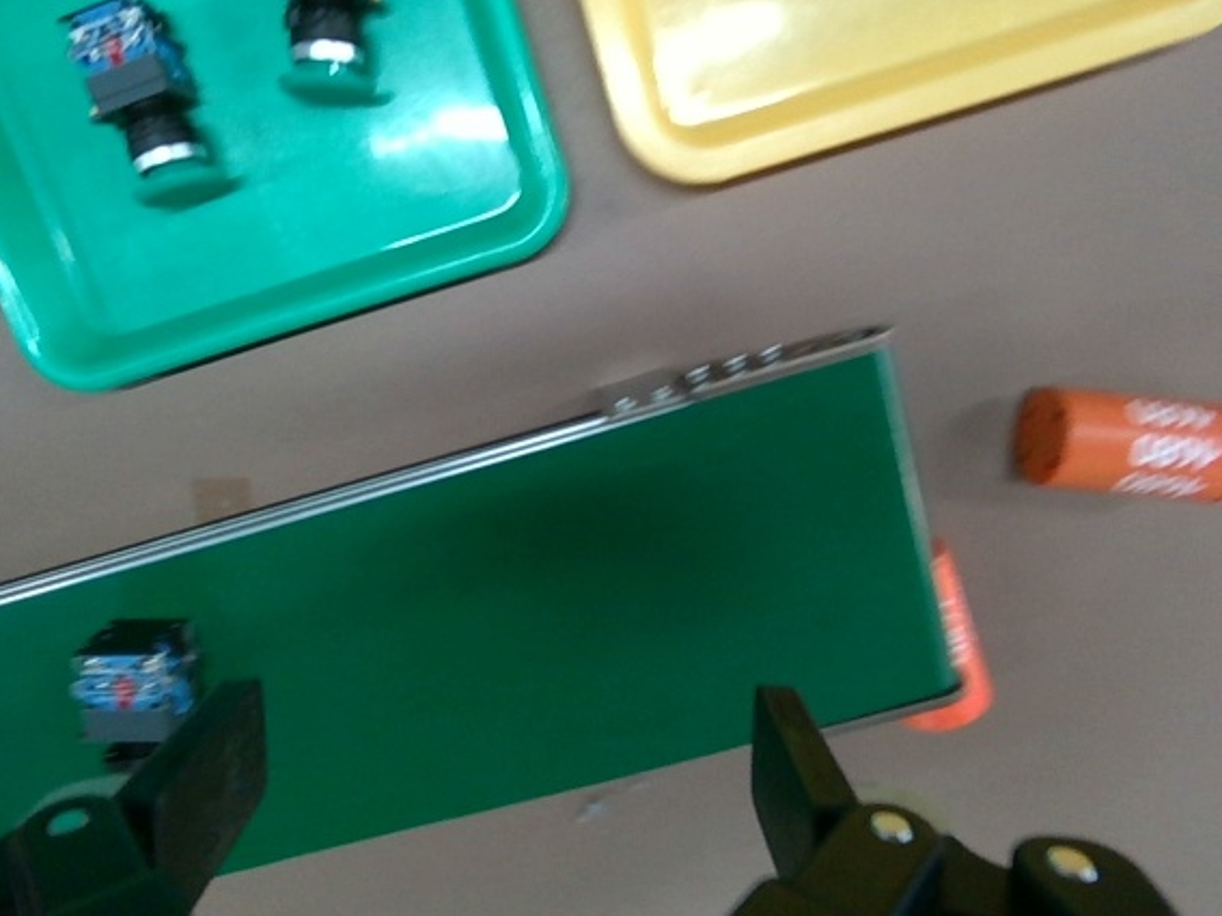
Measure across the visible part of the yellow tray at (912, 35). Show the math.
Physical size ≈ 24.3 cm
Edge pixels: (589, 33), (1205, 33)
Size in pixels = 1205 − 589 = 616 px
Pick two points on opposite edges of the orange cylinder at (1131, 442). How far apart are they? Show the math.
Physical size ≈ 4.3 cm
Edge pixels: (1126, 495), (1136, 394)
Size in pixels = √((1136 − 1126)² + (495 − 394)²) = 101 px
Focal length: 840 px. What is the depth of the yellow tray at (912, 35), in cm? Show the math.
Distance from the camera = focal length × physical size ÷ size in pixels = 840 × 24.3 ÷ 616 = 33.1 cm
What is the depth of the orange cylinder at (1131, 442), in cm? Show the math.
Distance from the camera = focal length × physical size ÷ size in pixels = 840 × 4.3 ÷ 101 = 35.8 cm
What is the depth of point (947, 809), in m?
0.434
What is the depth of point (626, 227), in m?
0.372
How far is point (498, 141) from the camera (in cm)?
36.3
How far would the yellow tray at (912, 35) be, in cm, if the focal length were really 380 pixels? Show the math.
Distance from the camera = focal length × physical size ÷ size in pixels = 380 × 24.3 ÷ 616 = 15.0 cm
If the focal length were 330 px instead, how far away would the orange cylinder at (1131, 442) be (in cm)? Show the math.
Distance from the camera = focal length × physical size ÷ size in pixels = 330 × 4.3 ÷ 101 = 14.0 cm
